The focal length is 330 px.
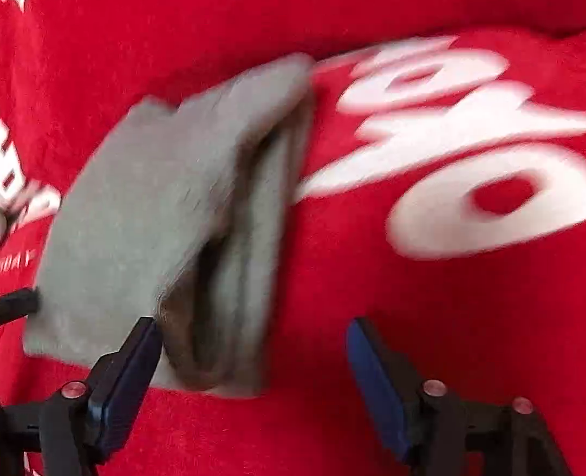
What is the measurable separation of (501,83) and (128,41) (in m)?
0.35

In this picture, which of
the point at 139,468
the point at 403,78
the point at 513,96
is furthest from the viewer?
the point at 403,78

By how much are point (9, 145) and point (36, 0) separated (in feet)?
1.08

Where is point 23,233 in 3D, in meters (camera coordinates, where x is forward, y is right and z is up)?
(0.530, -0.558, 0.009)

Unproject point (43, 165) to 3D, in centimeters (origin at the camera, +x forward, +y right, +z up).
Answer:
(44.9, -42.7, 12.7)

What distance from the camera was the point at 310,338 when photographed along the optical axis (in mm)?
142

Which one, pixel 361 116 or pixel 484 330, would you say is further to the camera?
pixel 361 116

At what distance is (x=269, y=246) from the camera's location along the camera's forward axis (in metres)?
0.17

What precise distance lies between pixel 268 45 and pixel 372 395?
29.5 centimetres

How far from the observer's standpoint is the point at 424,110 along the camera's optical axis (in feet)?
0.65

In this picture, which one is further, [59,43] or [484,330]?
[59,43]

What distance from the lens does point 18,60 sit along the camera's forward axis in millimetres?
323

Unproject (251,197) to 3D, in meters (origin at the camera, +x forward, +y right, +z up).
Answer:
(0.189, -0.023, 0.023)

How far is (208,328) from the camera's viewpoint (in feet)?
0.51

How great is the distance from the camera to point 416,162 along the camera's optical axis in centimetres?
17.5

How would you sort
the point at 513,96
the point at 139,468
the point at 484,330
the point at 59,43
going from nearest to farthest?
1. the point at 484,330
2. the point at 139,468
3. the point at 513,96
4. the point at 59,43

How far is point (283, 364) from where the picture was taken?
140 millimetres

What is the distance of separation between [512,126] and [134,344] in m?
0.22

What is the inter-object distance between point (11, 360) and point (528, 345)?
0.45 m

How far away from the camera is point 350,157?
20.0 cm

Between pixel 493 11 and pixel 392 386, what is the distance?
323mm

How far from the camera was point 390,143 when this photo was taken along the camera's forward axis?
19.3 cm

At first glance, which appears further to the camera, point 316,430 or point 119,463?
point 119,463
